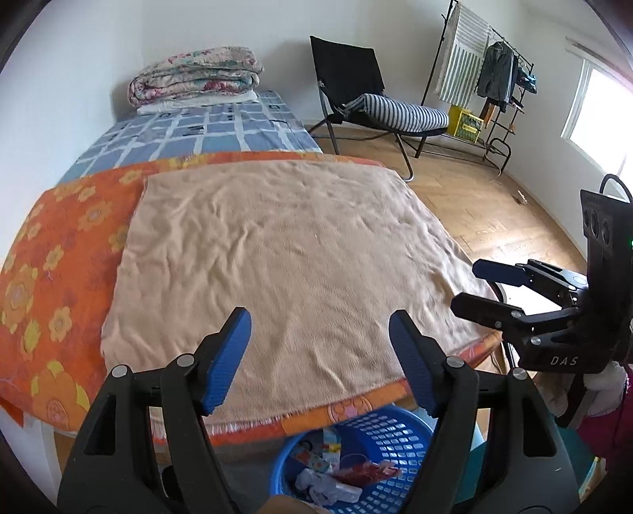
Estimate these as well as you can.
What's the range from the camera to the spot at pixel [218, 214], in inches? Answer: Approximately 15.7 in.
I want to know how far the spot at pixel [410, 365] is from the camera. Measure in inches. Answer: 3.5 in, roughly.
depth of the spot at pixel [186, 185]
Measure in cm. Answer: Roughly 43.9 cm from the viewpoint.
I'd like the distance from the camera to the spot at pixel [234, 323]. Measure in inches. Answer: Around 4.1 in.
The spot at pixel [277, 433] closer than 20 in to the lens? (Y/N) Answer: Y
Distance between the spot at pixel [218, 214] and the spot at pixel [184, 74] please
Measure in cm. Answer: Roughly 107.8 cm.
